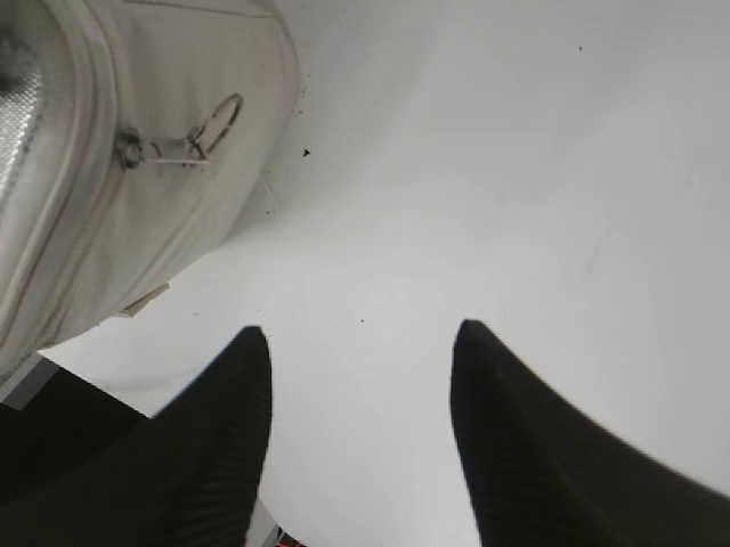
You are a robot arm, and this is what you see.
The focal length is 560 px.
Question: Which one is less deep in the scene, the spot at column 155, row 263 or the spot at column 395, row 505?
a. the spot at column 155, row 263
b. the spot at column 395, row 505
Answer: a

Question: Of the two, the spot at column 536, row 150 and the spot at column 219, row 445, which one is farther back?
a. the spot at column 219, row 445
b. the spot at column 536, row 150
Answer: b

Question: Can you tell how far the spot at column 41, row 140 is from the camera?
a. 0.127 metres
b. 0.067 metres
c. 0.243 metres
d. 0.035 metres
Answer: a

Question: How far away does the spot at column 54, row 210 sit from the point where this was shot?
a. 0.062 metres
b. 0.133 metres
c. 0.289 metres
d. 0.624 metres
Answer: b

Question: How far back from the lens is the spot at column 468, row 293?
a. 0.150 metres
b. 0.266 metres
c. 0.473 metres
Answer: b

